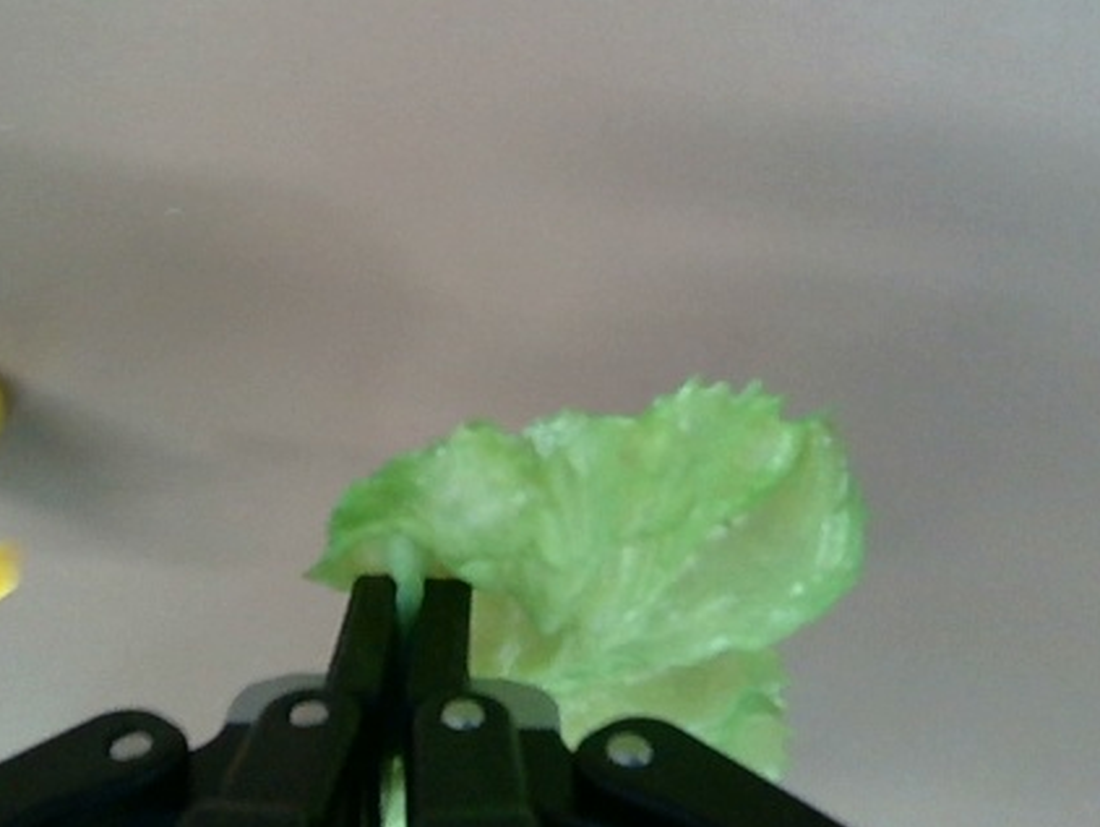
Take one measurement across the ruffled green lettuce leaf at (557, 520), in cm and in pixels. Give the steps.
Actual size: about 6.9 cm
Opposite edges: (396, 459), (817, 620)
Size in pixels = sqrt((817 - 396)^2 + (620 - 459)^2) = 451 px
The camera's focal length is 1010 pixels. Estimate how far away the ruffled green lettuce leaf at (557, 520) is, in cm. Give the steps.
Distance = focal length * actual size / size in pixels = 1010 * 6.9 / 451 = 15.5 cm
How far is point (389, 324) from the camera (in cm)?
36.5
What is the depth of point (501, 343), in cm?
36.9
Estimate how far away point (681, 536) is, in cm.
15.0
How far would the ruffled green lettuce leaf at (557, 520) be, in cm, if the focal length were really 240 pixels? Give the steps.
Distance = focal length * actual size / size in pixels = 240 * 6.9 / 451 = 3.7 cm
